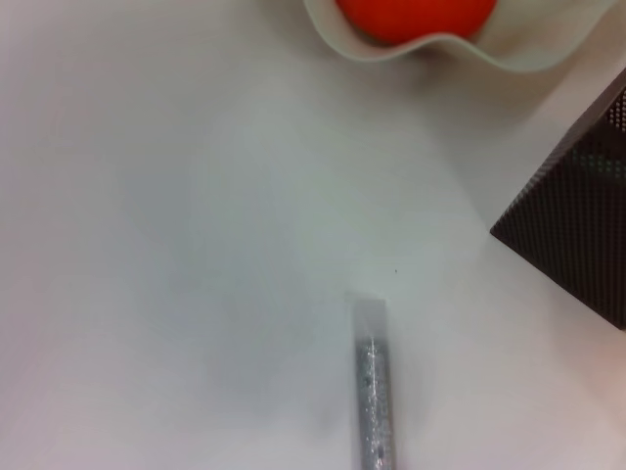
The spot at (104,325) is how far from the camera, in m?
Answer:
0.26
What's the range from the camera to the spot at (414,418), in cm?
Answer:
25
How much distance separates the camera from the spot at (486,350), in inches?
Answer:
10
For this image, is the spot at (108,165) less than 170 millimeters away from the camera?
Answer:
no
